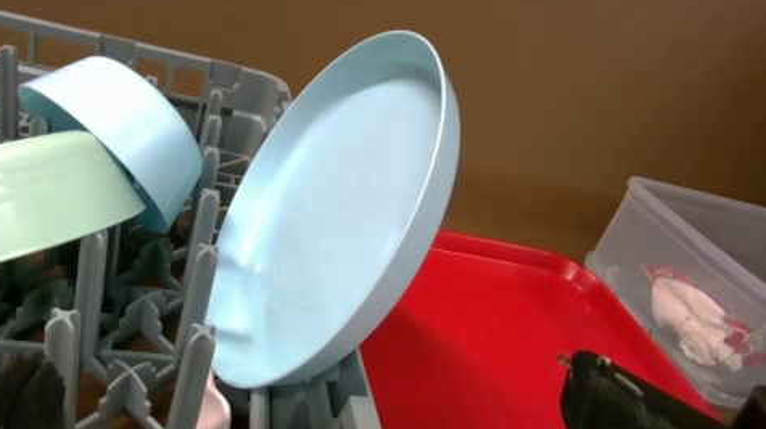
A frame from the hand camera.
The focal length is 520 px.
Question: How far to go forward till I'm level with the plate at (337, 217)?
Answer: 171 millimeters

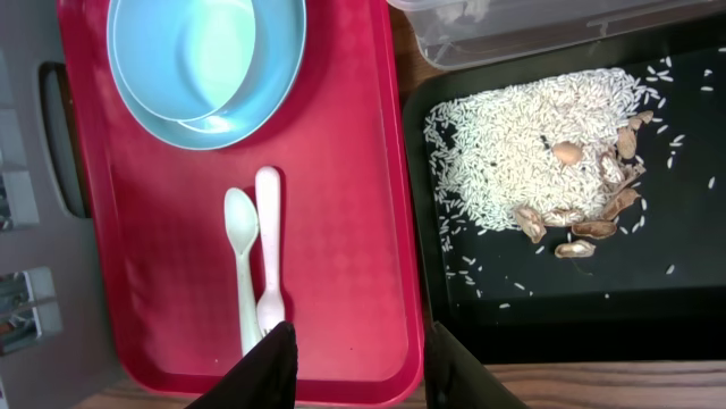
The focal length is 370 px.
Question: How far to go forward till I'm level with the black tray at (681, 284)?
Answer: 123 millimeters

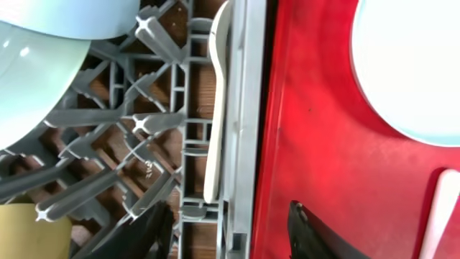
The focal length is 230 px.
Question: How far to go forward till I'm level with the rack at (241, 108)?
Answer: 41 millimeters

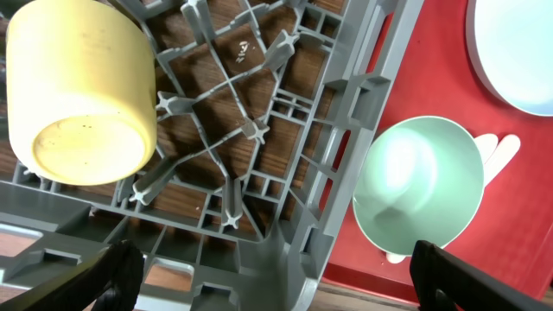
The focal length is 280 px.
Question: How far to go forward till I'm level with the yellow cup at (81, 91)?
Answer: 44 millimeters

